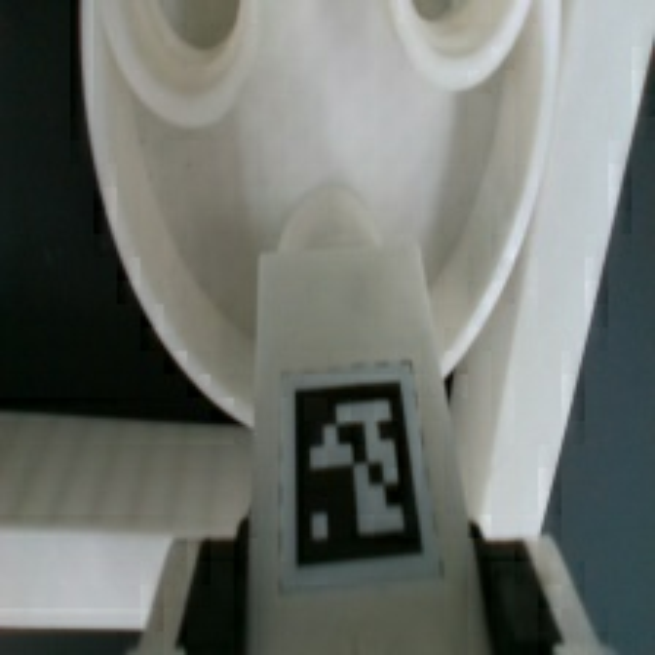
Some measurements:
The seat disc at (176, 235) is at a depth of 5 in.
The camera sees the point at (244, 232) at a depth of 5 in.
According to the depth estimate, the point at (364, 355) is 3 in from the camera.
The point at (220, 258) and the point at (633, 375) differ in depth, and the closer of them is the point at (220, 258).
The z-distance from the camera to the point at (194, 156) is 5 in.
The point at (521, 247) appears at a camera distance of 5 in.
